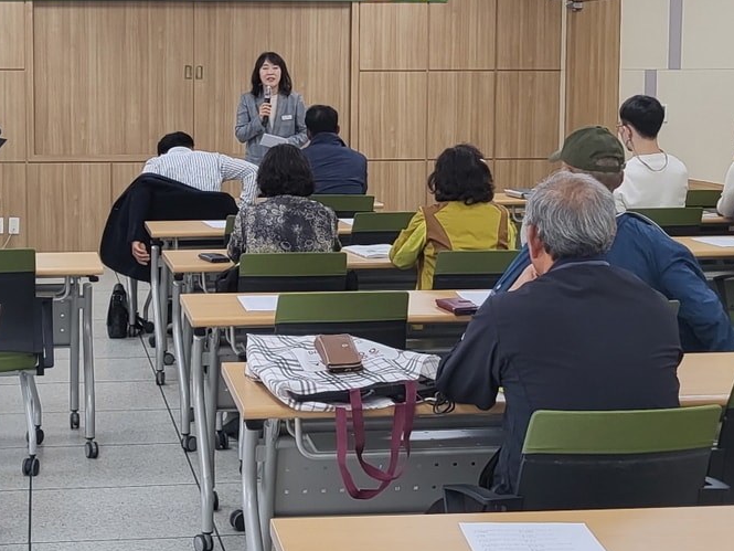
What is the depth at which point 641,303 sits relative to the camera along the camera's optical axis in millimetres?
2848

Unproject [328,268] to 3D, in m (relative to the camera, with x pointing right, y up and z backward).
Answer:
(-0.15, 0.03, -4.87)

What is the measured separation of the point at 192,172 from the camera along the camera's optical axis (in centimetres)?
681

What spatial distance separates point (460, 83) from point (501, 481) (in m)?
9.06

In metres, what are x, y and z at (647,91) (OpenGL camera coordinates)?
(2.20, 1.47, -10.20)

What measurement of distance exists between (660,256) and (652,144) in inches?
120

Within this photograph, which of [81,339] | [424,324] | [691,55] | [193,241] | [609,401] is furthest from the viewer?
[691,55]

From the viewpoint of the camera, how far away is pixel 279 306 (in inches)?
151

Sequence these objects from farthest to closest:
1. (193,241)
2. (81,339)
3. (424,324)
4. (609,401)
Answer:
1. (193,241)
2. (81,339)
3. (424,324)
4. (609,401)

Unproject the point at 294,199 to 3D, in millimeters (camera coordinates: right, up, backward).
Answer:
(-295, 308, -5040)

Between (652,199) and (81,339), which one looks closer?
(81,339)

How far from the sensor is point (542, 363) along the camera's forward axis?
2764mm

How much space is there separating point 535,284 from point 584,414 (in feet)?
1.24

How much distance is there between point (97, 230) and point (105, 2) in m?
2.01

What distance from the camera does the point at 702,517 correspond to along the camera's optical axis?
2.37m

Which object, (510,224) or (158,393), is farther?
(158,393)

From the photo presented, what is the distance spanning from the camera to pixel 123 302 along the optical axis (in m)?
7.35

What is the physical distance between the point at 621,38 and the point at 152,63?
3995 mm

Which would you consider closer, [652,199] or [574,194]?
[574,194]

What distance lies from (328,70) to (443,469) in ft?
27.2

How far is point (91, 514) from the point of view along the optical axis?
4451 mm

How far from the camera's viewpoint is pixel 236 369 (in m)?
3.33

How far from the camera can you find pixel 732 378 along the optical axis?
3.45 meters
